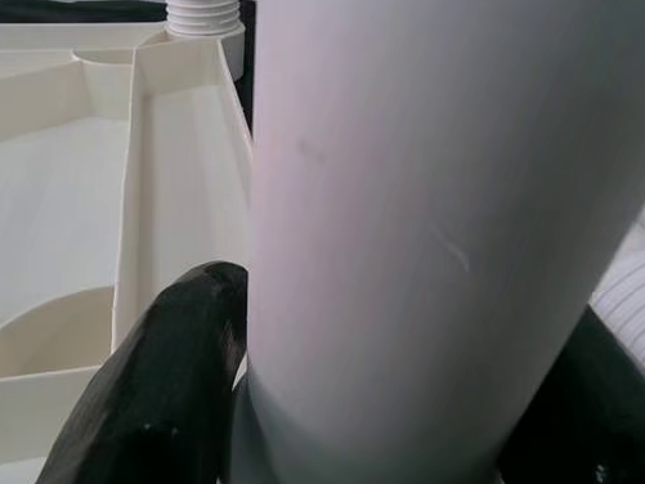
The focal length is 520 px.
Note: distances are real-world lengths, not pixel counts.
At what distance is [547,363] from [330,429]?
0.082 feet

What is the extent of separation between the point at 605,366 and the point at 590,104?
3.2 centimetres

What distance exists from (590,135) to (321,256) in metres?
0.027

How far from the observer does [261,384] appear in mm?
65

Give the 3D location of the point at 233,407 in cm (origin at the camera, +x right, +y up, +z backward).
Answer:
(-1.2, -2.2, -7.1)

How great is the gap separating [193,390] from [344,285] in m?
0.023

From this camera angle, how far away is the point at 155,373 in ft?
0.198

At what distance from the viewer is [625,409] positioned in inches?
2.28

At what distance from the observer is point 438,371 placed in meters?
0.053

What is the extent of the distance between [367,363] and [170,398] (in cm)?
2.2

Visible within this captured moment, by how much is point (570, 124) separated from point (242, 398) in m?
0.052

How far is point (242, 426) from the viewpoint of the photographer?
0.070 metres

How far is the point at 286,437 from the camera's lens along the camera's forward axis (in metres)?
0.064

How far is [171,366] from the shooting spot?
0.061 metres

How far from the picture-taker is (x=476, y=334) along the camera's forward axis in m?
0.052

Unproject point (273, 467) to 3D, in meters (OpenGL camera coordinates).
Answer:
(-0.006, -0.029, -0.068)

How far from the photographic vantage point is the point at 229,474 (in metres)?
0.069

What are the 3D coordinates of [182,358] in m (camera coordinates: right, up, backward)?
(-0.017, -0.014, -0.062)
